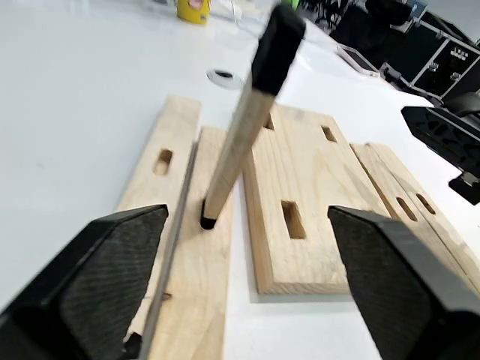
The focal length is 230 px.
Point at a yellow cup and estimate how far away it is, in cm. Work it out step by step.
Location: (193, 11)
Edges: (177, 12), (208, 12)
Span in the image = 208 − 177 = 31 px
Actual span ≈ 6.7 cm
Distance from the camera = focal length × actual span ÷ span in the image = 230 × 6.7 ÷ 31 = 49.7 cm
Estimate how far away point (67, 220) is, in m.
0.15
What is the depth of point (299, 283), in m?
0.14
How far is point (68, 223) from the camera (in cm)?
14.5
